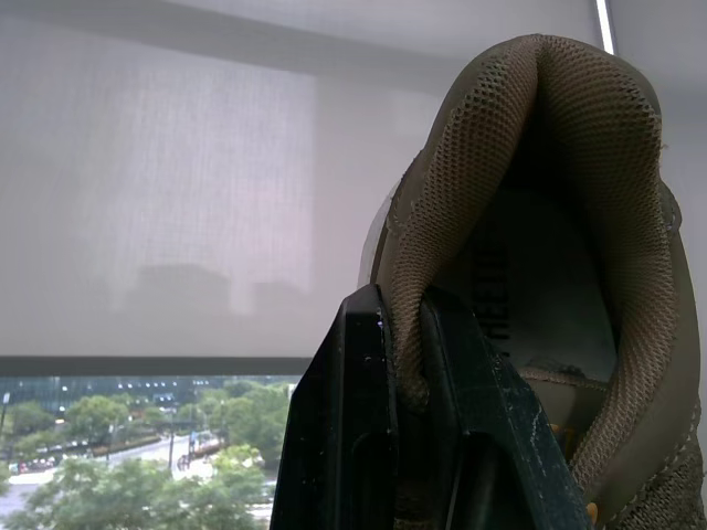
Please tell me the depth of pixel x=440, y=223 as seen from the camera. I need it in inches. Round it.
3
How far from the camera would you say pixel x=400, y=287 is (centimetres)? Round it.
8
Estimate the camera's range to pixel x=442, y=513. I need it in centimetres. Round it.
7
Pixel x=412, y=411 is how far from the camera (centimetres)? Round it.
7
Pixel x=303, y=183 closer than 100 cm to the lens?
Yes.
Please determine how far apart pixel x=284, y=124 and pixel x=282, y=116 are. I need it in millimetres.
15
